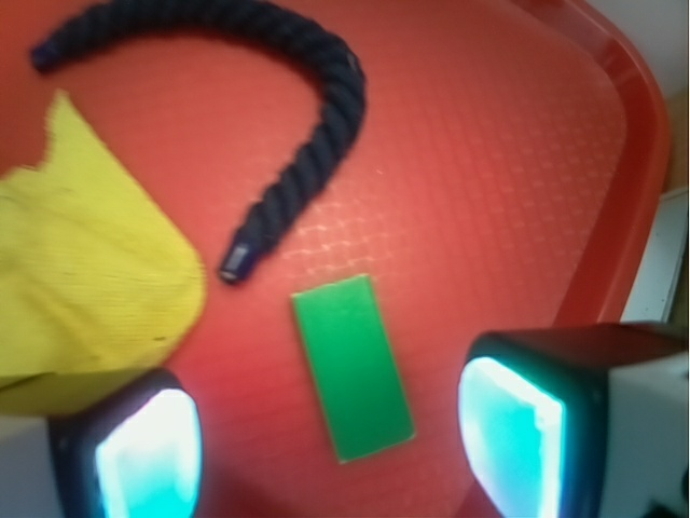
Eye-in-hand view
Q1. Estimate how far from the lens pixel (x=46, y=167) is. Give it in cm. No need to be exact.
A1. 14 cm

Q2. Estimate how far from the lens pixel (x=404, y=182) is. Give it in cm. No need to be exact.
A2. 15 cm

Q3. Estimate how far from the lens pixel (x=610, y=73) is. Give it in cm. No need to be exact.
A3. 17 cm

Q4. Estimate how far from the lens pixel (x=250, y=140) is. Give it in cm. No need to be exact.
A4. 15 cm

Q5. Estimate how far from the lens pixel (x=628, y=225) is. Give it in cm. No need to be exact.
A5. 15 cm

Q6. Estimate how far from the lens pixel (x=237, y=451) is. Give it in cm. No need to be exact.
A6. 13 cm

